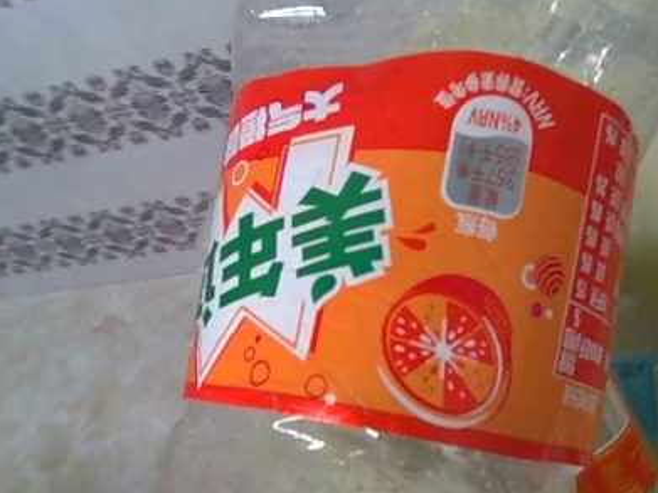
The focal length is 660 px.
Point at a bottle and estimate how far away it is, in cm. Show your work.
Location: (458, 69)
Endpoints: (204, 267), (609, 332)
Size in the image = √((609 − 204)² + (332 − 267)²) = 410 px
Actual size ≈ 5.2 cm
Depth = focal length × actual size / size in the image = 660 × 5.2 / 410 = 8.4 cm
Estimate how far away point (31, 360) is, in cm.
69.8
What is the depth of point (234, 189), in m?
0.085
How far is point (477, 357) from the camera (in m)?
0.071
